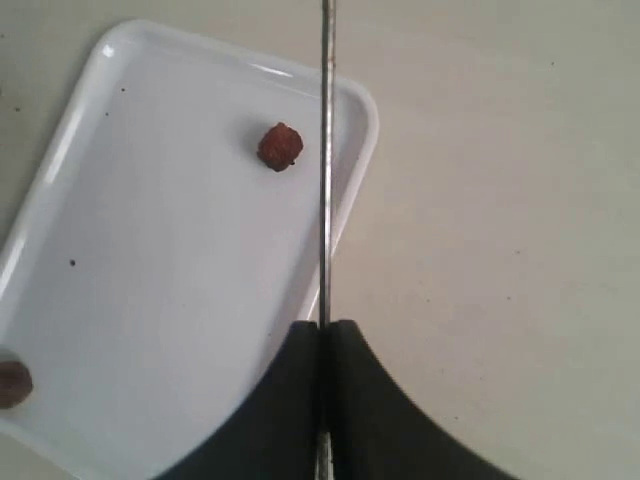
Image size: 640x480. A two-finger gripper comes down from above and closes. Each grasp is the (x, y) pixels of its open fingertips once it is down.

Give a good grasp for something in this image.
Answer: [[260, 131], [311, 175]]

